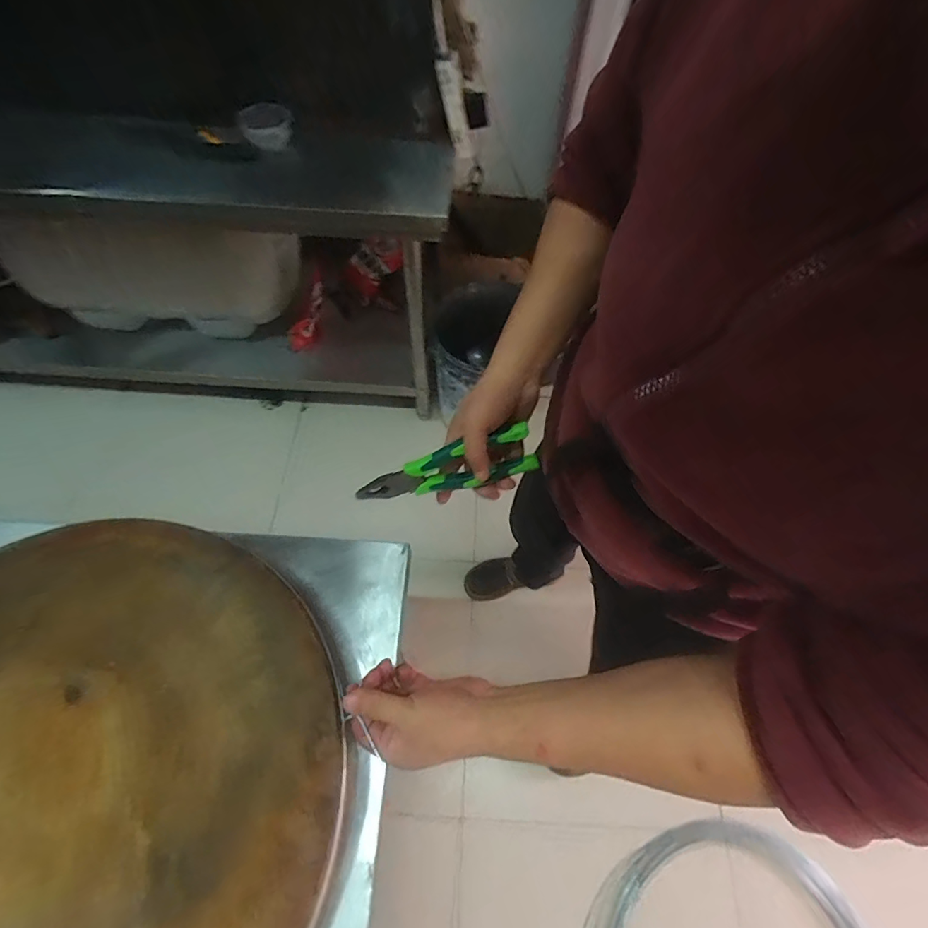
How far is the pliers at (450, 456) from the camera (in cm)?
51.8
